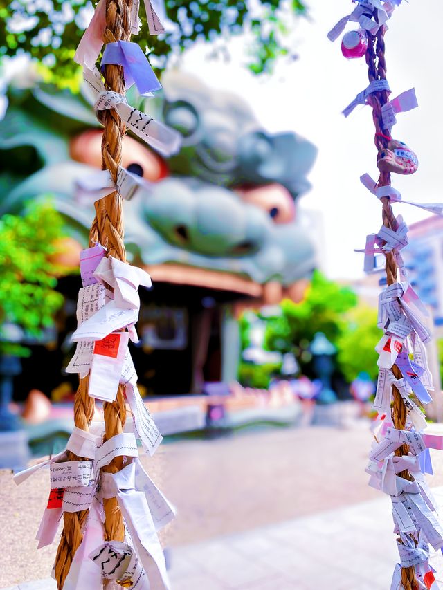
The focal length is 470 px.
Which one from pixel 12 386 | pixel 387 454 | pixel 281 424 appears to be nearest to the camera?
pixel 387 454

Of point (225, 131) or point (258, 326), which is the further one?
point (258, 326)

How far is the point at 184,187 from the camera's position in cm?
529

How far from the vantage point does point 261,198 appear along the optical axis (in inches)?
237

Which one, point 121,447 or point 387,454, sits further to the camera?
point 387,454

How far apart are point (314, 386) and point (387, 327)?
807 cm

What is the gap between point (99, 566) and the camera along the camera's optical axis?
398 millimetres

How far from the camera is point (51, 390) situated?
562 cm

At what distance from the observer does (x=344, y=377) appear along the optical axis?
880cm

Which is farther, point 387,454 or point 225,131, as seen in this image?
point 225,131

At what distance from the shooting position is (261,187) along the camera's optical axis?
6.06m

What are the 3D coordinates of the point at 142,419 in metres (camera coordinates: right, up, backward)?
(-0.08, -0.12, -0.45)

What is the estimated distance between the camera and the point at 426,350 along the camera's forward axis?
0.64 metres

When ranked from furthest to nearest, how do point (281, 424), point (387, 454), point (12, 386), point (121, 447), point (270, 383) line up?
point (270, 383)
point (281, 424)
point (12, 386)
point (387, 454)
point (121, 447)

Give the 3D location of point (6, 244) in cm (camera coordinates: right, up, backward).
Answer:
(-161, 38, -351)

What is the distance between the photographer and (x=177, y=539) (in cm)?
201

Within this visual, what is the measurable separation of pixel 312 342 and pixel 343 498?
19.3 feet

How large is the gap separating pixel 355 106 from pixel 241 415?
18.4 feet

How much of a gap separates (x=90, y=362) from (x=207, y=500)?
2.92 m

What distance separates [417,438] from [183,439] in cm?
421

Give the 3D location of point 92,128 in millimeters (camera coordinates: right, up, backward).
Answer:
(-1346, 1732, -4895)

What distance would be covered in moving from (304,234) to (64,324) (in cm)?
332

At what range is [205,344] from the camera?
6.40 metres
